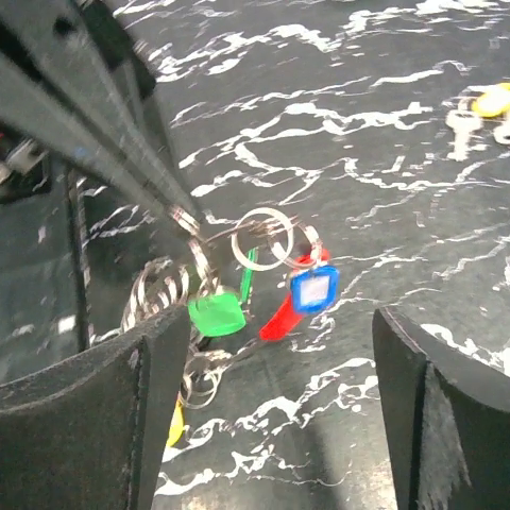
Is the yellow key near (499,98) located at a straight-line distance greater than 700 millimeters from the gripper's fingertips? no
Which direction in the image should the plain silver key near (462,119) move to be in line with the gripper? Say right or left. left
